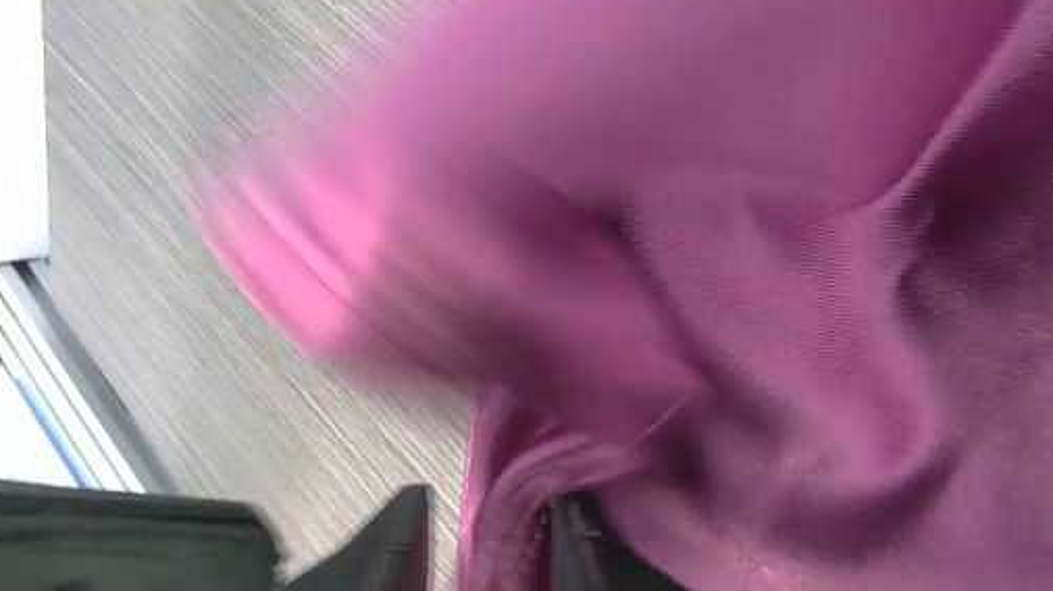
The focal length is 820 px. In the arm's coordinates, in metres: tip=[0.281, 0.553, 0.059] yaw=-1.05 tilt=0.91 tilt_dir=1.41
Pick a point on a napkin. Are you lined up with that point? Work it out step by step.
Napkin: at (835, 284)
Where the gripper would land if lowered straight down: (510, 495)
Offset right in the picture ≈ 0.043 m
Offset up in the picture ≈ 0.043 m
Picture right, in the arm's axes = (cos(yaw), sin(yaw)) = (cos(-1.05), sin(-1.05)) = (0.498, -0.867)
Picture up, in the arm's axes = (-sin(yaw), cos(yaw)) = (0.867, 0.498)
Move = offset right · picture right + offset up · picture up = 0.043 · (0.498, -0.867) + 0.043 · (0.867, 0.498) = (0.059, -0.016) m
Target = tip + move = (0.281, 0.553) + (0.059, -0.016) = (0.340, 0.537) m
Distance to move = √(0.059² + (-0.016)²) = 0.061 m
Lined up (within 0.02 m)? 0.061 ≥ 0.02, so no
